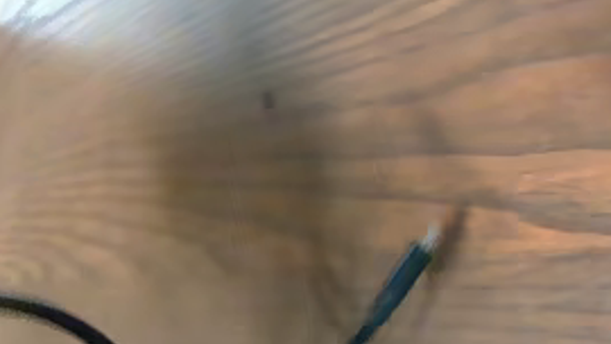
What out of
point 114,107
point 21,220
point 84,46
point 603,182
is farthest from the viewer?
point 21,220

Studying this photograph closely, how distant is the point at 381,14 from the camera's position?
0.843 feet

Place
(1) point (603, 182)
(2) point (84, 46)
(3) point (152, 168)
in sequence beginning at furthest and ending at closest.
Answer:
1. (2) point (84, 46)
2. (3) point (152, 168)
3. (1) point (603, 182)

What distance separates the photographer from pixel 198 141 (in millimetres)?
360

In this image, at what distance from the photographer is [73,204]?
49.9cm

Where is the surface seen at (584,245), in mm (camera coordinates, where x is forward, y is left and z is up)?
(169, -67, -18)

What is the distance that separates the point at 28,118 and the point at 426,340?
0.522 metres

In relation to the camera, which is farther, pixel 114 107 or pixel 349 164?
pixel 114 107

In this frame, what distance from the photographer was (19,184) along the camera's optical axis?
627mm

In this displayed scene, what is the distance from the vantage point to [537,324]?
176 millimetres

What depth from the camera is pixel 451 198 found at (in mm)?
210

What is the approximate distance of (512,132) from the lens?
0.196 metres

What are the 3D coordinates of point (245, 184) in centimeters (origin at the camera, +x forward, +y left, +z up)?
(31.1, 2.4, -0.6)

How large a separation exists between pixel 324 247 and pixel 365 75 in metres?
0.061

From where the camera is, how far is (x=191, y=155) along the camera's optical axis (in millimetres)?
362

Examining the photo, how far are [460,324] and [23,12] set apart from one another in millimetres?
654

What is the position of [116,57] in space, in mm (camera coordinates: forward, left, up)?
(484, 119, 72)

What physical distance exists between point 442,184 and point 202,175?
16.0cm

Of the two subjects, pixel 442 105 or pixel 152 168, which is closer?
pixel 442 105

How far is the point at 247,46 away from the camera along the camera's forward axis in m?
0.336

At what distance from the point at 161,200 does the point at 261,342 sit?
0.127 meters

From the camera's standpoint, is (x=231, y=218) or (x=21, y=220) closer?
(x=231, y=218)

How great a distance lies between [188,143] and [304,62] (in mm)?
98
